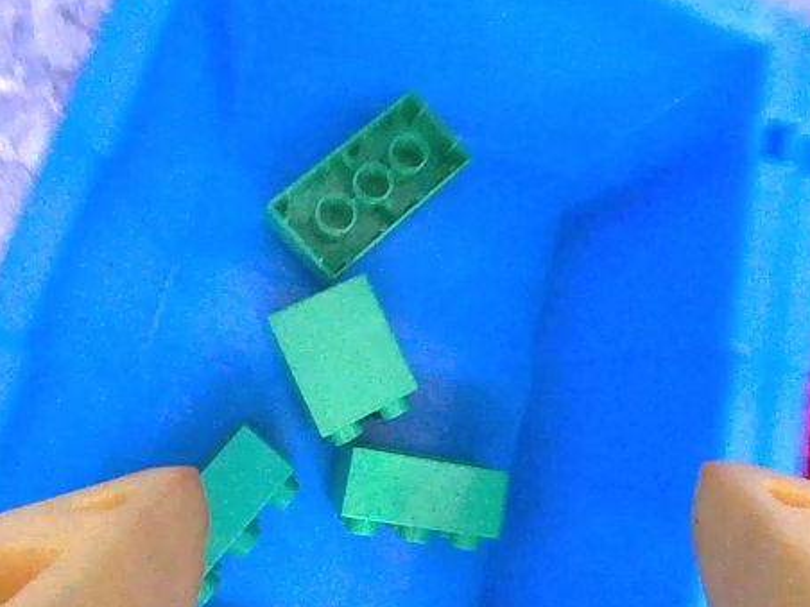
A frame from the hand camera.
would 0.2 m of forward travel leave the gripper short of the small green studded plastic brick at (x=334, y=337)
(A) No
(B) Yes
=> A
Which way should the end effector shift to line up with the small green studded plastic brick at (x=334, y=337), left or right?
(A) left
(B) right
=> A
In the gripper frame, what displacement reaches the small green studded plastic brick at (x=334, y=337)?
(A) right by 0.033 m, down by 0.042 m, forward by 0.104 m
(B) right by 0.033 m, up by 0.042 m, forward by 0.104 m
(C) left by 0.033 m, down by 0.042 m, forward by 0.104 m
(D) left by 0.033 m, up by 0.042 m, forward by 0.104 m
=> C
